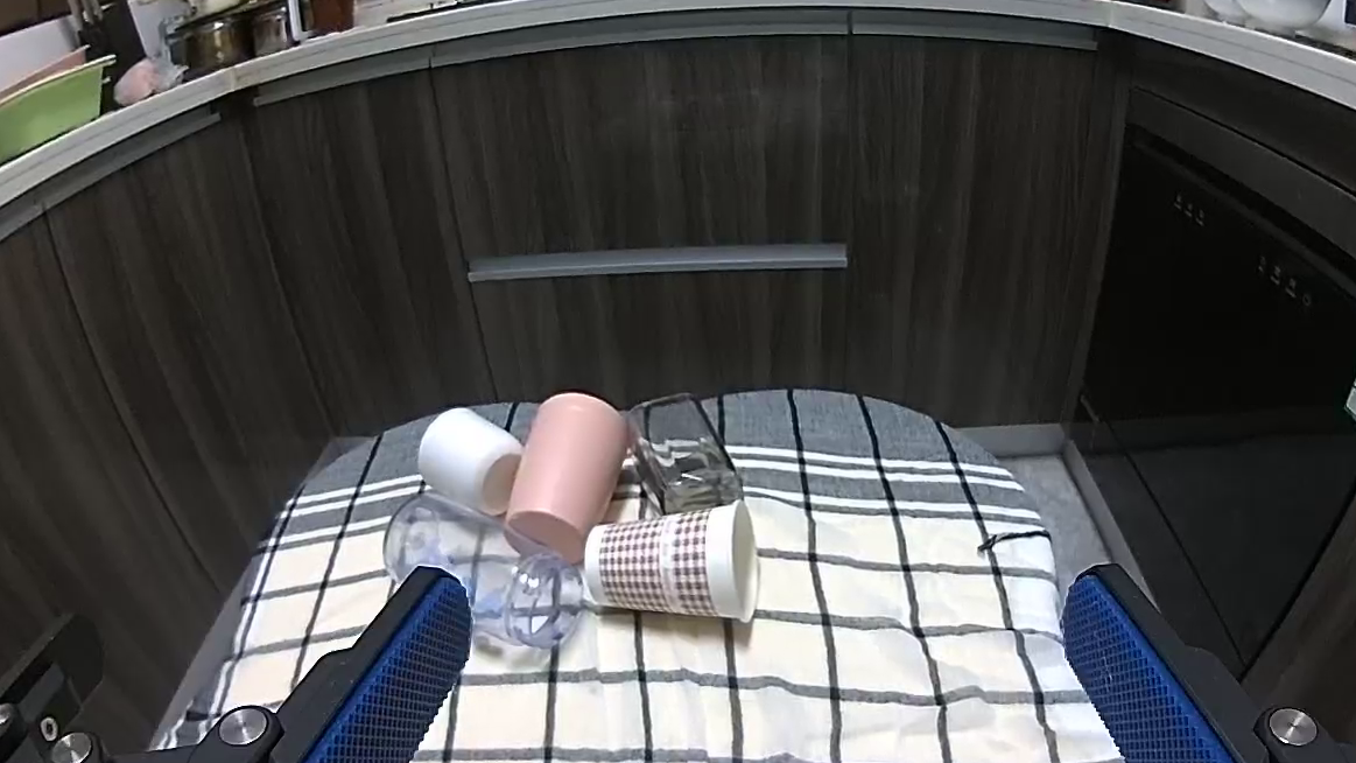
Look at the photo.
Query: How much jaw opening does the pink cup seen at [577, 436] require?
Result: A grasp on the pink cup seen at [577, 436] requires a jaw opening of about 6.7 cm.
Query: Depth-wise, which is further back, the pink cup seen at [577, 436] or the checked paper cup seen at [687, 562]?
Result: Of the pair the pink cup seen at [577, 436] and the checked paper cup seen at [687, 562], the one farther out is the pink cup.
